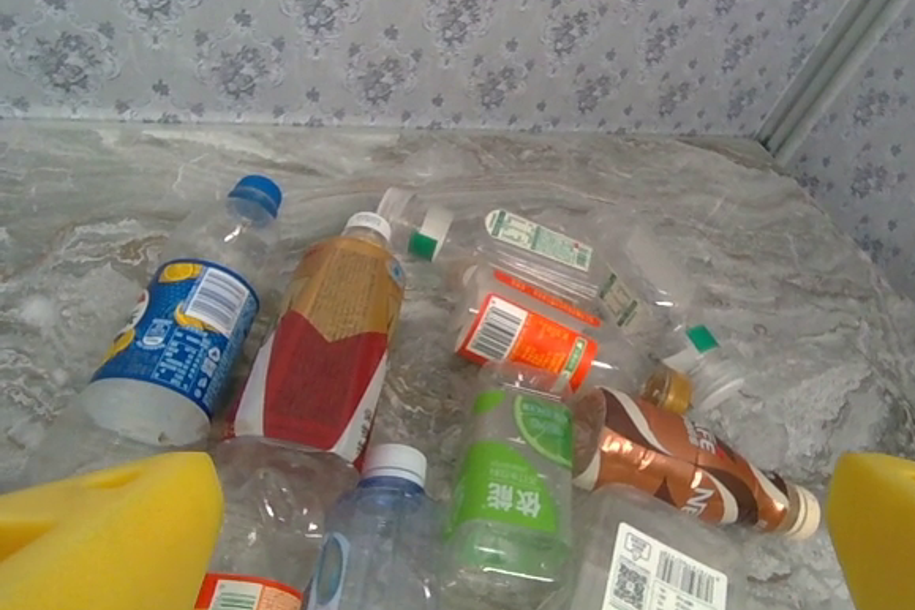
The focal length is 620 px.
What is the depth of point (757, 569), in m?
0.370
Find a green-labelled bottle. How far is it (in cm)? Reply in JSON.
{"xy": [509, 484], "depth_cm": 29.6}
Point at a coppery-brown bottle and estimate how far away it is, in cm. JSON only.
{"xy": [680, 454], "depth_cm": 34.0}
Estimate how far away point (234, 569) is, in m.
0.236
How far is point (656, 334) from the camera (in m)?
0.424
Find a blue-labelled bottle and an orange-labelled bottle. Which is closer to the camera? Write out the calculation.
Blue-labelled bottle: pixel (182, 326), depth ≈ 29.6 cm
Orange-labelled bottle: pixel (523, 337), depth ≈ 36.9 cm
Compare the depths: 29.6 < 36.9
Closer: blue-labelled bottle
